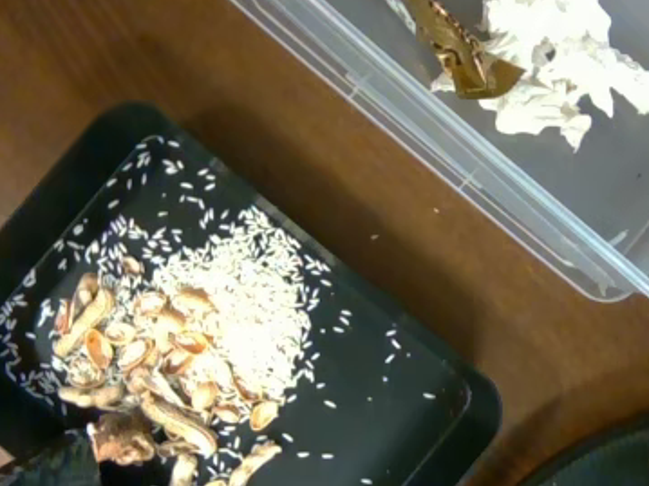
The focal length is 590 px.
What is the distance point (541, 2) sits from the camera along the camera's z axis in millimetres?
311

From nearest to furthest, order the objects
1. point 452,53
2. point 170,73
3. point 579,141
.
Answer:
point 452,53 → point 579,141 → point 170,73

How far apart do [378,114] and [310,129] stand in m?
0.04

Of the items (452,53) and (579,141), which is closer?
(452,53)

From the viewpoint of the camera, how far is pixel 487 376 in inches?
13.42

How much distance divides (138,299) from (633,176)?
0.991ft

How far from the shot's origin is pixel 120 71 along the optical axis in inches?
14.41

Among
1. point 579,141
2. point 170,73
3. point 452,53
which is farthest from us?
point 170,73

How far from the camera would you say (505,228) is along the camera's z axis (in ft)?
1.13

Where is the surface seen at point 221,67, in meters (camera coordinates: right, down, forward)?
(-0.060, -0.105, 0.362)

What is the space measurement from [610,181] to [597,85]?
58mm

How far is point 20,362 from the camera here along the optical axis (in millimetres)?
358

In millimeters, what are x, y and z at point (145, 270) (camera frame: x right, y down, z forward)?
(-103, 16, 356)

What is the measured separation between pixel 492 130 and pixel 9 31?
0.963 feet

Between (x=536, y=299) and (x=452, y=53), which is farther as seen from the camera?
(x=536, y=299)

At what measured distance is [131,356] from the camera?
0.35 meters

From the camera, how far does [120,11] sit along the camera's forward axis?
14.48 inches

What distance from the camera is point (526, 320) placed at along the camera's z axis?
1.118 feet

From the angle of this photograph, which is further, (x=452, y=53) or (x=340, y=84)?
(x=340, y=84)

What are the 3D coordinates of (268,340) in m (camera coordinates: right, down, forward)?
(-0.032, 0.057, 0.348)

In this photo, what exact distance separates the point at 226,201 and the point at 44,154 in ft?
0.37

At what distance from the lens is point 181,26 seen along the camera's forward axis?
36.5 centimetres

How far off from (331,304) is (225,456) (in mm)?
107
